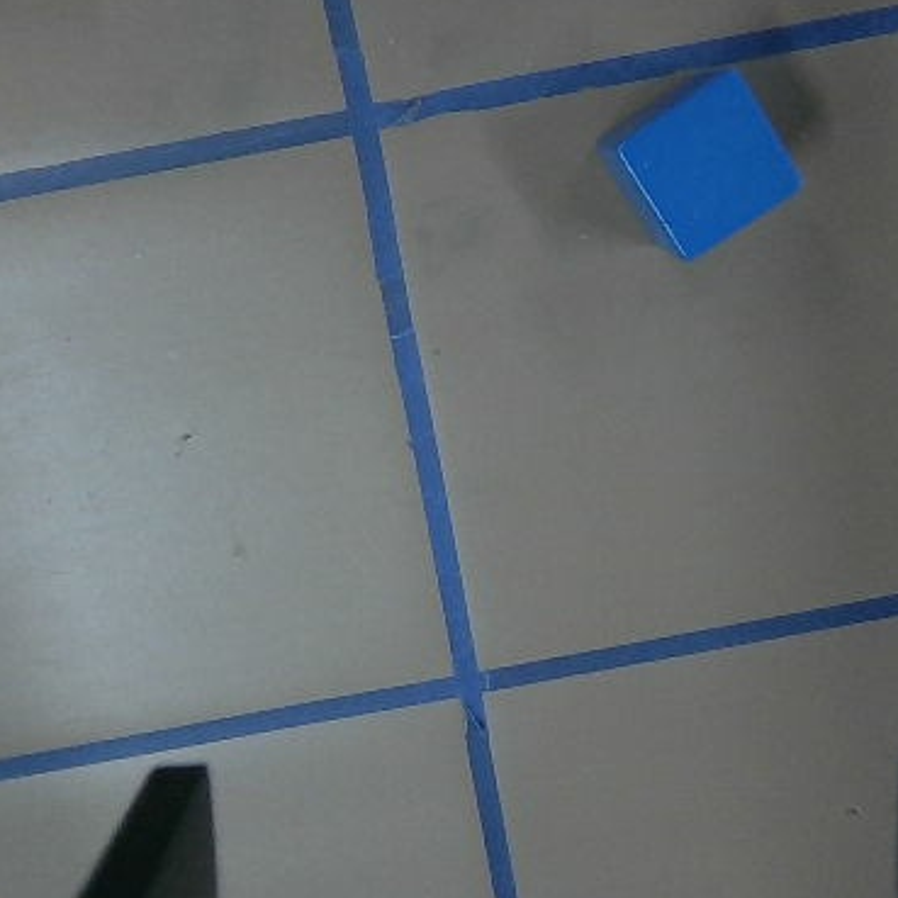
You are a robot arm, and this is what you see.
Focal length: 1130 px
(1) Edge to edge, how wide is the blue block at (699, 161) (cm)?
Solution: About 5.2 cm.
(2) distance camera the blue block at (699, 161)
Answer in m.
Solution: About 0.390 m.
